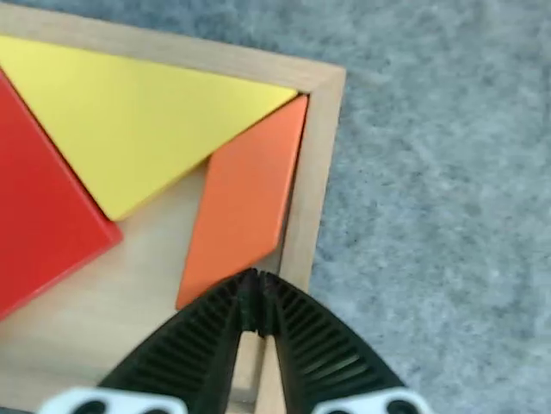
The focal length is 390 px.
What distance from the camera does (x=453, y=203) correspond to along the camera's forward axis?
0.423 feet

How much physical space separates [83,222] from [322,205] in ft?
0.23

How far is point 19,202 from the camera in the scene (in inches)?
4.51

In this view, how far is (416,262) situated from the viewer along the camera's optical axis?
12.9 centimetres

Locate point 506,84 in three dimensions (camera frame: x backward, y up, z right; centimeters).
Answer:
(-13.0, 4.1, 7.3)

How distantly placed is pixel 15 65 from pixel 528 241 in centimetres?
17.0

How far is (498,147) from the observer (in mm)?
129

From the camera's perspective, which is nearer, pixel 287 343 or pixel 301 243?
pixel 287 343

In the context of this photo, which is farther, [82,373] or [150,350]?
[82,373]

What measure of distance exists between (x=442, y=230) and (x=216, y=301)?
0.251 feet

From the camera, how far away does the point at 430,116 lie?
128 mm

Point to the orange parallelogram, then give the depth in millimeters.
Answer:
(246, 207), 118 millimeters

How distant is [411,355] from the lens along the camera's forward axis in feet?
0.42

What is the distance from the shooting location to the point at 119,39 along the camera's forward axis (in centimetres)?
11.6

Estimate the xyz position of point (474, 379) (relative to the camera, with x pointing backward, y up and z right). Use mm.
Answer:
(-130, -57, 63)

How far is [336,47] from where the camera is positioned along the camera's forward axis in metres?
0.13

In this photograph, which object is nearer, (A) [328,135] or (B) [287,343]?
(B) [287,343]

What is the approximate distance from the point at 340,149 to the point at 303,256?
0.04 m
